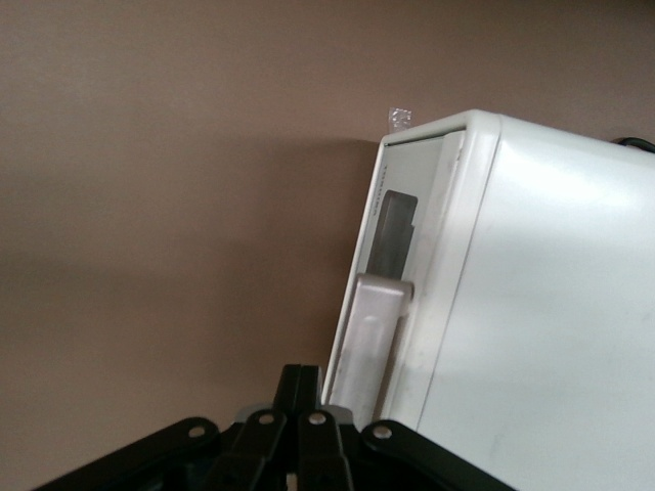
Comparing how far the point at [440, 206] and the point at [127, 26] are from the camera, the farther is the point at [127, 26].
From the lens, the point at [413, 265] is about 19.4 cm away.
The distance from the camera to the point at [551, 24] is 35.9 cm.
